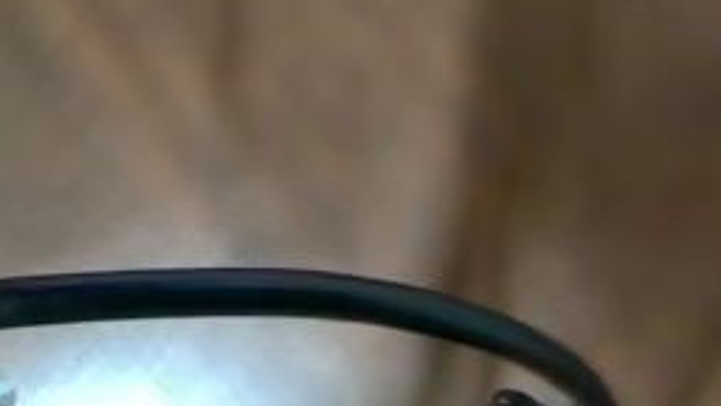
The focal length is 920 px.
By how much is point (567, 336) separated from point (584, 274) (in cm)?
1.3

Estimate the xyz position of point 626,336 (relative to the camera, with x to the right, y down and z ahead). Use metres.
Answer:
(0.050, 0.026, 0.192)

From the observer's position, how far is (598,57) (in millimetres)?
196

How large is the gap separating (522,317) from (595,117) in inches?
1.67

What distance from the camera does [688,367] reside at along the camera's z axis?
0.190 m

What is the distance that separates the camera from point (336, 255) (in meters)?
0.200

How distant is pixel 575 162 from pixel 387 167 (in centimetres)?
3.7

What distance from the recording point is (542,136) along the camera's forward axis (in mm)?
196

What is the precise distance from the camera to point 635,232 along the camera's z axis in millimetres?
193

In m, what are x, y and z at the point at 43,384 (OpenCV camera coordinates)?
(-0.074, 0.043, 0.206)

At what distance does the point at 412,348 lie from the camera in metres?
0.196

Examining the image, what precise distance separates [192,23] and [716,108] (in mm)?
109

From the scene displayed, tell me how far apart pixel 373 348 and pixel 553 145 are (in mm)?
55

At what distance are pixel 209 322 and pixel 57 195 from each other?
1.88 inches

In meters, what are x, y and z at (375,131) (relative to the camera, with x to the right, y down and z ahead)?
(0.002, -0.015, 0.200)

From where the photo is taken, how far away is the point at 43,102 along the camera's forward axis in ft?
0.691

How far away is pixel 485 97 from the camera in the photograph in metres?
0.198

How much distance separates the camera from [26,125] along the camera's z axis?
0.691 feet
